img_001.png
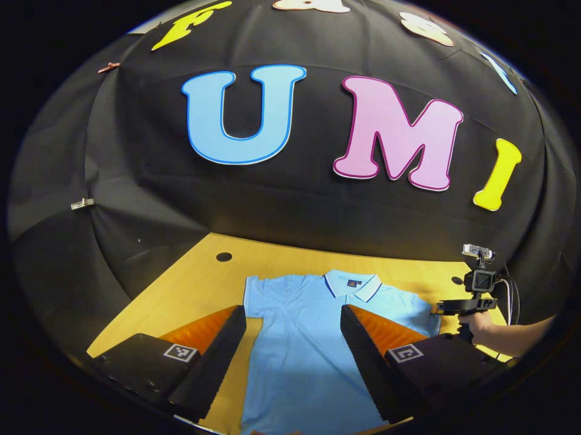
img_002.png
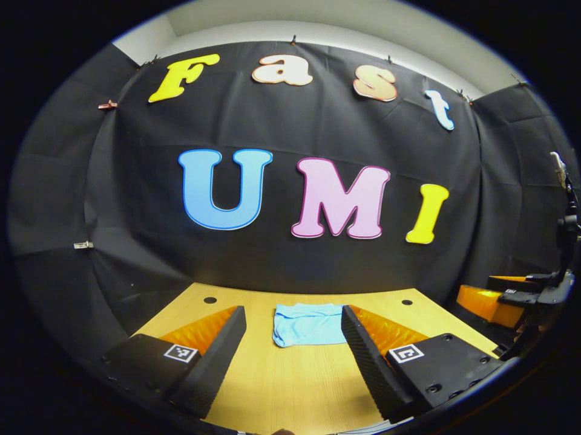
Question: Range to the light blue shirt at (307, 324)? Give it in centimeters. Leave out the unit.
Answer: 54.8

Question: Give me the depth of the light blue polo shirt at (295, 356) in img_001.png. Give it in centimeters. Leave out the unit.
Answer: 28.7

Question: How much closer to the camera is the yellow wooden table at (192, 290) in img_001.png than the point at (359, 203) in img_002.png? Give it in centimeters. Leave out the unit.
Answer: 23.5

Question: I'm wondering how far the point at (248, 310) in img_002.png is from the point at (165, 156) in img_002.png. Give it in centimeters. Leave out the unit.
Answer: 74.3

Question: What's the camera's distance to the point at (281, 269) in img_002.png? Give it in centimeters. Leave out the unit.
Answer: 73.7

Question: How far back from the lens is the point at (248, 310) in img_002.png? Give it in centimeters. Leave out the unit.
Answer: 62.2

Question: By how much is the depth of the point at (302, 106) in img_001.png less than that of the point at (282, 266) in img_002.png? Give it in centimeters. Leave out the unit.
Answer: 34.4

